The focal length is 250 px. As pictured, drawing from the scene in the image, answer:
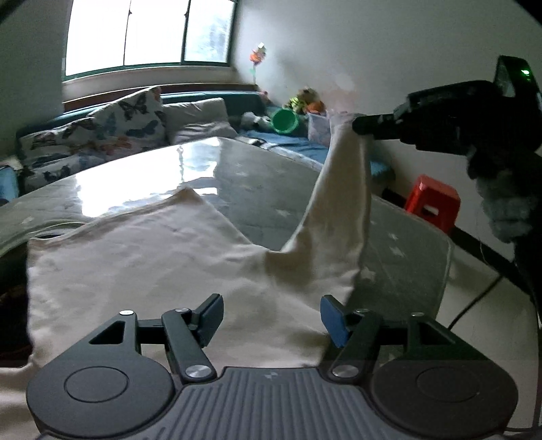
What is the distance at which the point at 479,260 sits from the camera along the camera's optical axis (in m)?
1.60

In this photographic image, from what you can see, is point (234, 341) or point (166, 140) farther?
point (166, 140)

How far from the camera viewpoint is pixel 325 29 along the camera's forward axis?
67.34 inches

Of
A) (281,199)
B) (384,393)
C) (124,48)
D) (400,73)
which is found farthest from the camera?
(124,48)

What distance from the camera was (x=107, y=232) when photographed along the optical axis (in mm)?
291

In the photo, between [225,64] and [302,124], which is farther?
[225,64]

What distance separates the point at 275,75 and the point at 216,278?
2.75m

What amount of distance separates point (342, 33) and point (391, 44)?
0.48 meters

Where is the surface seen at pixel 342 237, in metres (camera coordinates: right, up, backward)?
(0.072, 0.002, -0.259)

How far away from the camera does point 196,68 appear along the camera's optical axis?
7.665 feet

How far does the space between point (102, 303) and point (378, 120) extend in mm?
318

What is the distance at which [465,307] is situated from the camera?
1196 millimetres

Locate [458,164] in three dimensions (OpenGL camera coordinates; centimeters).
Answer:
(139.9, 56.8, -147.6)

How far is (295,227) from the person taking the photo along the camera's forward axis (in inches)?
14.10

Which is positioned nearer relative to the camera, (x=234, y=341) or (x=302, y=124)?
(x=234, y=341)

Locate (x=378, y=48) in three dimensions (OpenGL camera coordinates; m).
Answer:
(0.861, 1.572, -1.500)

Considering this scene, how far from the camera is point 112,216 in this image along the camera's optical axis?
1.038ft

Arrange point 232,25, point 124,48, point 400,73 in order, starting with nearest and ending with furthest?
point 400,73, point 124,48, point 232,25

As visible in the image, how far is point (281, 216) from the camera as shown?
1.233 feet

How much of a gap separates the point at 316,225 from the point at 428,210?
5.200 ft

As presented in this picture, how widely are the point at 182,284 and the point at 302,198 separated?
26.8 centimetres

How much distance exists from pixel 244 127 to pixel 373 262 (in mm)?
2185

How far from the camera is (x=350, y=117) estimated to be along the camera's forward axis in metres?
0.22
